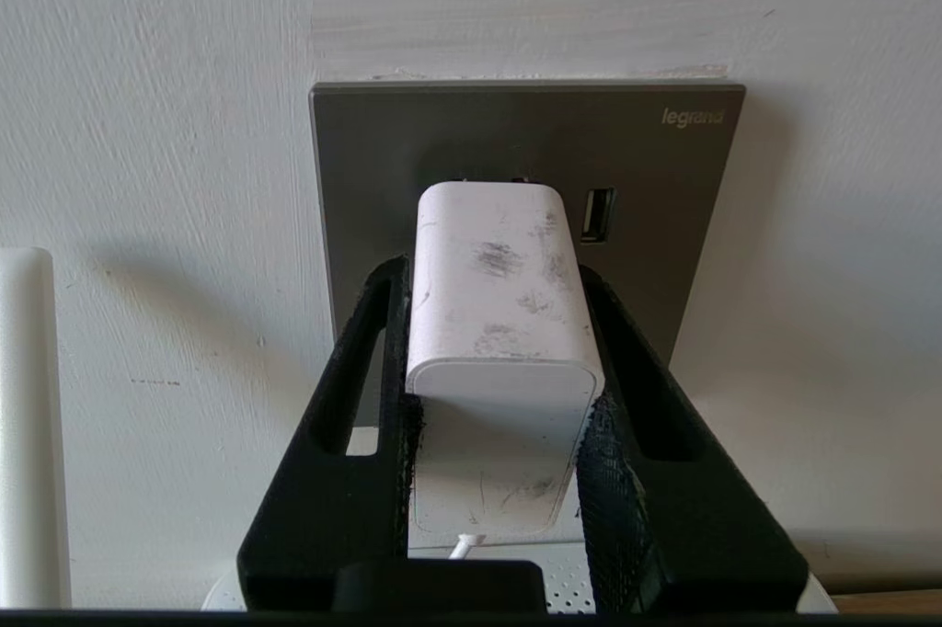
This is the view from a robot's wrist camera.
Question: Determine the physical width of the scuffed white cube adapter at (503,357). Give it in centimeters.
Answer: 2.9 cm.

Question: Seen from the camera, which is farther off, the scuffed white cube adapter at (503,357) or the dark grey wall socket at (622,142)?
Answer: The dark grey wall socket.

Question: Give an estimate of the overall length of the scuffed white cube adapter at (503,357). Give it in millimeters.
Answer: 68 mm.

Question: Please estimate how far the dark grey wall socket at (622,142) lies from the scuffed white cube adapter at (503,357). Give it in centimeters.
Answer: 6.0 cm.

